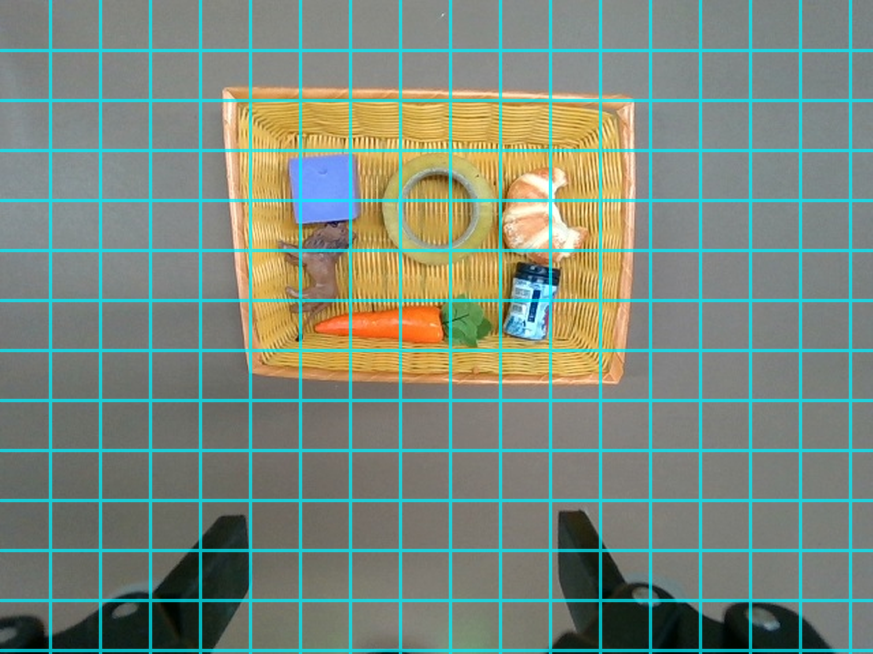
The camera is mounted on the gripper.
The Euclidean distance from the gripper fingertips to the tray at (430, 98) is 43 cm.
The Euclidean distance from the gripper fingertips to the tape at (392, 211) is 43 cm.
